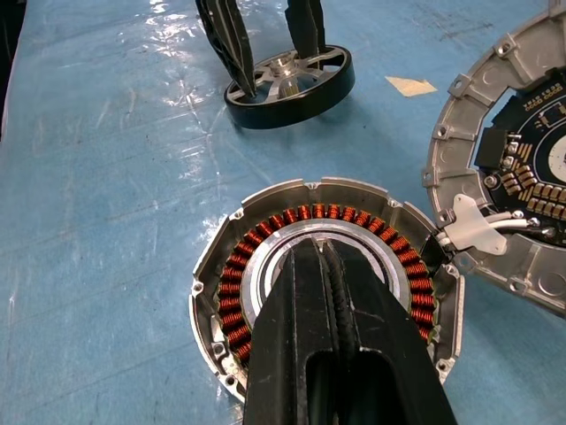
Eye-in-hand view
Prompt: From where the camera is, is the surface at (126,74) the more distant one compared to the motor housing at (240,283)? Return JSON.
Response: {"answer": true}

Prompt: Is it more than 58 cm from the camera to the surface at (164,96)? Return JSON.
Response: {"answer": false}

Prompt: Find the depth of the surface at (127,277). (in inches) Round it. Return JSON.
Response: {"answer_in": 7}

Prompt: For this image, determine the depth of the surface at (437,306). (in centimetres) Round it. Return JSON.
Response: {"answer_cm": 12}

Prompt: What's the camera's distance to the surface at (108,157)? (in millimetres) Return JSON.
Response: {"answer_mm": 225}

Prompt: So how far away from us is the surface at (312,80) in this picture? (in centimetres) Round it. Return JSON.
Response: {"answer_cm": 22}

